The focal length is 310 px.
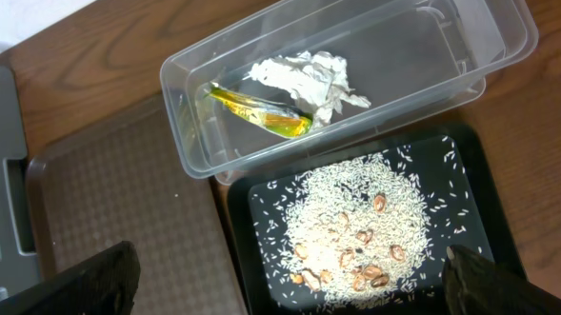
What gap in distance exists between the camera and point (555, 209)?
0.301 m

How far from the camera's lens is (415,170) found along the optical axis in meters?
0.337

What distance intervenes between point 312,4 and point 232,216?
0.263 metres

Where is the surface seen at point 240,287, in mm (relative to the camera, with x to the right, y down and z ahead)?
(-50, 162, 383)

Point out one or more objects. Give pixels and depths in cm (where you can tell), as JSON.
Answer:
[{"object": "black tray", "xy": [480, 206], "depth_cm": 31.6}, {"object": "crumpled tissue", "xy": [304, 75], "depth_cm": 34.9}, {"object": "green-and-orange wrapper", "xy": [261, 111], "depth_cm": 36.7}, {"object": "large dark brown tray", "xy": [110, 216], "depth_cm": 44.4}, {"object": "clear tub", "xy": [480, 26]}]

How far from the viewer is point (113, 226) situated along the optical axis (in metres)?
0.441

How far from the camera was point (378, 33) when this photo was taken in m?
0.360

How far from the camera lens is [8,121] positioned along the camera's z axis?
48.8cm

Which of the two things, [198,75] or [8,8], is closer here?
[198,75]

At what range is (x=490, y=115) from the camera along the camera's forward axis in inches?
12.69

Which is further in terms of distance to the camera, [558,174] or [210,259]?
[210,259]

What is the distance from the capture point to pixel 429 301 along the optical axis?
0.323m

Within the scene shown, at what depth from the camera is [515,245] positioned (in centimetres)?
30.7

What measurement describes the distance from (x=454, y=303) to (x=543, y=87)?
0.334 m

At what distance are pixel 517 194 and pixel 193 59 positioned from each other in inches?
14.46

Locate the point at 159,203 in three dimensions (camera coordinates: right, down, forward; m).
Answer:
(-0.165, 0.062, 0.423)

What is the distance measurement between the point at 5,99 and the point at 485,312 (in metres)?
0.656

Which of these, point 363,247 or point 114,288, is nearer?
point 114,288
